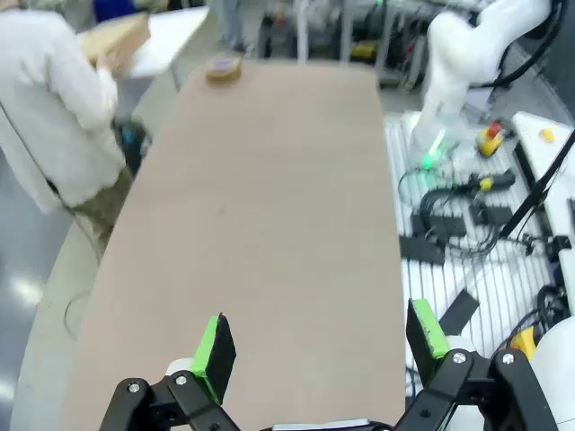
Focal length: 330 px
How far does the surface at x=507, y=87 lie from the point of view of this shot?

238.5 cm from the camera.

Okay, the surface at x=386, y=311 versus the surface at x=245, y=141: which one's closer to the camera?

It's the surface at x=386, y=311.

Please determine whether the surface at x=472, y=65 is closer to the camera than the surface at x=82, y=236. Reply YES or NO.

YES

